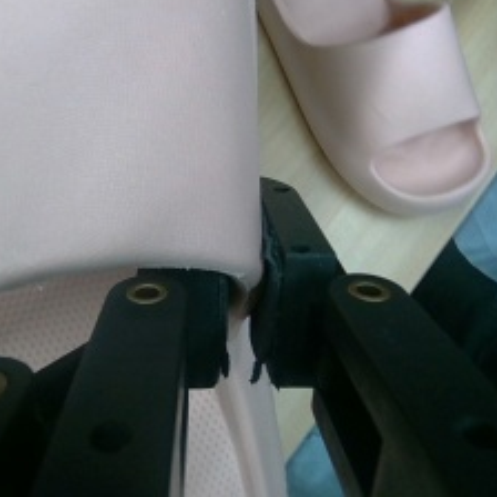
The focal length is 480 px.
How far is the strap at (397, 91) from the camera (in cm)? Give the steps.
Actual size ≈ 6.8 cm
Opposite edges: (380, 38), (412, 137)
Apparent size = sqrt((412 - 380)^2 + (137 - 38)^2) = 104 px
Distance = focal length * actual size / apparent size = 480 * 6.8 / 104 = 31.4 cm
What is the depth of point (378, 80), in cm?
30.7
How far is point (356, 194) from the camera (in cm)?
37.3
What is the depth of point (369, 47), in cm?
30.0
